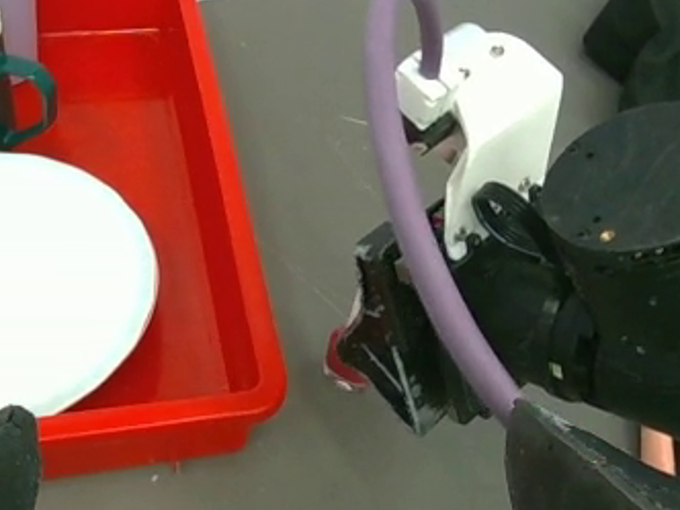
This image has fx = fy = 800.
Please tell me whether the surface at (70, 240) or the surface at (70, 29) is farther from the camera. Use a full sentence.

From the camera's viewpoint, the farther of the surface at (70, 240) and the surface at (70, 29) is the surface at (70, 29).

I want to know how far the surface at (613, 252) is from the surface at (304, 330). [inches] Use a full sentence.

The actual distance between the surface at (613, 252) and the surface at (304, 330) is close to 12.4 in.

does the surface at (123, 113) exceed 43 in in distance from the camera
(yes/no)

no

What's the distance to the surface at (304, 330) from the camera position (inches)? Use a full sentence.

The surface at (304, 330) lies at roughly 20.2 in from the camera.

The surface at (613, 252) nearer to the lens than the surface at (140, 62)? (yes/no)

yes

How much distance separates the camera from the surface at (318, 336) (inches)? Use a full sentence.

The image puts the surface at (318, 336) at a depth of 20.1 in.

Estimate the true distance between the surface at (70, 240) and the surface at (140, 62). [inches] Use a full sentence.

The segment joining the surface at (70, 240) and the surface at (140, 62) has a length of 9.0 in.

